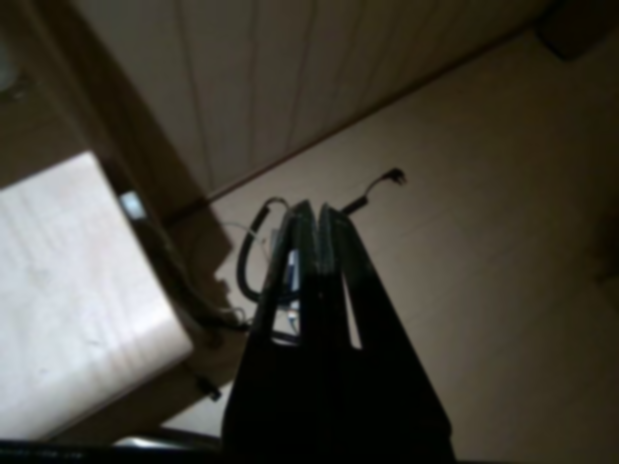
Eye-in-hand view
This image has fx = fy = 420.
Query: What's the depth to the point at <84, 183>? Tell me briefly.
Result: Along the camera's viewing axis, the point at <84, 183> is 387 mm out.
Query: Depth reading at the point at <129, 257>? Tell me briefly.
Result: The point at <129, 257> sits 364 mm from the camera.
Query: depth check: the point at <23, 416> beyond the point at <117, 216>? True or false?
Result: False
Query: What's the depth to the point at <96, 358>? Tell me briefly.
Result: Seen from the camera, the point at <96, 358> lies at a depth of 332 mm.
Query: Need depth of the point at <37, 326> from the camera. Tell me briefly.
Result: Along the camera's viewing axis, the point at <37, 326> is 337 mm out.
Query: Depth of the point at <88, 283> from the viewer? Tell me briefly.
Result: From the viewpoint of this photo, the point at <88, 283> is 353 mm away.
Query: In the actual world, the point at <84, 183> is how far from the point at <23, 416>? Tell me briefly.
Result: Measured in 3D, the distance from the point at <84, 183> to the point at <23, 416> is 210 mm.
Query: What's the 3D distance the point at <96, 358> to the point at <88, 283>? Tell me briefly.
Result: As the crow flies, the point at <96, 358> to the point at <88, 283> is 67 mm.
